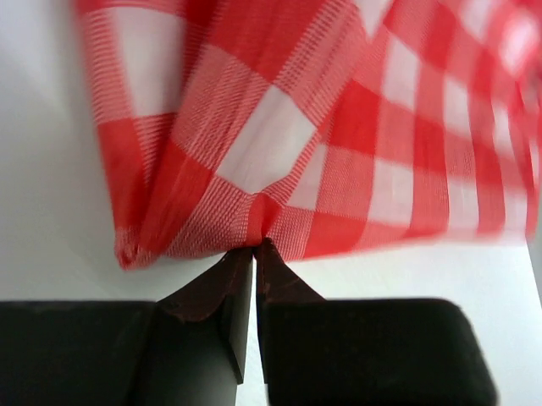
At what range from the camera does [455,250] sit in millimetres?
271

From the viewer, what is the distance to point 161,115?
0.126 m

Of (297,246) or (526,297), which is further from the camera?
(526,297)

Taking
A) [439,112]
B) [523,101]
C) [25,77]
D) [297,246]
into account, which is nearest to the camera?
[25,77]

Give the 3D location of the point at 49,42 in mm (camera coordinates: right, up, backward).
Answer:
(-78, 57, -114)

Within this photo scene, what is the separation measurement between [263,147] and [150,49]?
57mm

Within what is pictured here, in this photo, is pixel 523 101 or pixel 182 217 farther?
pixel 523 101

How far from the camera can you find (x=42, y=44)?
0.371 ft

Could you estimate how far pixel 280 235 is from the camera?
0.157m

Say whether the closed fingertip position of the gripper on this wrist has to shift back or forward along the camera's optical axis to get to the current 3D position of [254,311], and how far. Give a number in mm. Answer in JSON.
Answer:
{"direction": "forward", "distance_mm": 20}

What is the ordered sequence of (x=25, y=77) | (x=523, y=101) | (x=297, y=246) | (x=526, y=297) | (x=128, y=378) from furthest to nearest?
(x=526, y=297) > (x=523, y=101) > (x=297, y=246) > (x=25, y=77) > (x=128, y=378)

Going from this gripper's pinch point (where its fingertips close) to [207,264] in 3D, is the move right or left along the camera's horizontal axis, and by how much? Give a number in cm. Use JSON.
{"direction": "left", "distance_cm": 2.5}

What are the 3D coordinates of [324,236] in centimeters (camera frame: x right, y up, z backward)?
(2.7, -1.5, -17.2)

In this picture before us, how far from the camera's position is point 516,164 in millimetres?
281

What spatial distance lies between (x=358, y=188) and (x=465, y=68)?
0.138 metres

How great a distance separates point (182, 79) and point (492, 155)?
0.247 metres

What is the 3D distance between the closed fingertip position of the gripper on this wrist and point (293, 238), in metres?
0.020

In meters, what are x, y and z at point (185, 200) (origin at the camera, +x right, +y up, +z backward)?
(-0.034, 0.003, -0.127)

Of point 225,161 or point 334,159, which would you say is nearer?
point 225,161

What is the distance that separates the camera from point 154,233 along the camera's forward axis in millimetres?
126

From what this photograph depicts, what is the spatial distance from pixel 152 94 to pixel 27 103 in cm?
4.1

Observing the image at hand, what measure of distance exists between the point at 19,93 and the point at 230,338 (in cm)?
10.8

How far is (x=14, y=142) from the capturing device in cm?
11.2

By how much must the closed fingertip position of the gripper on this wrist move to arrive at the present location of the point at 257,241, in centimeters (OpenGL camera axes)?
(-0.1, 0.1, 0.4)

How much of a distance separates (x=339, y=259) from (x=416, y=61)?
0.431 ft

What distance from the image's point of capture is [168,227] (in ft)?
0.420

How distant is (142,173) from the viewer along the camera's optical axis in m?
0.125
